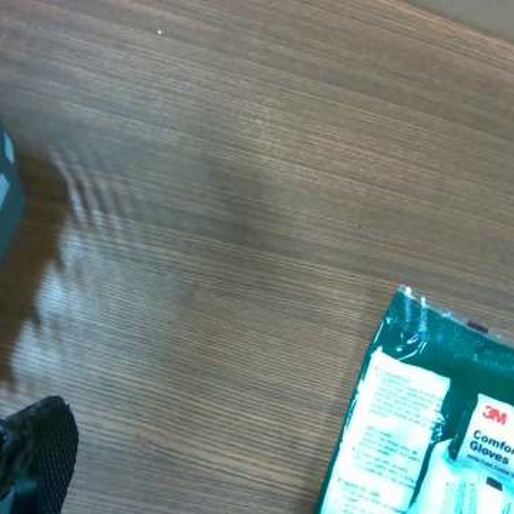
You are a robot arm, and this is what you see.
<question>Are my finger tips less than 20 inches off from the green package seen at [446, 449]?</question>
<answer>yes</answer>
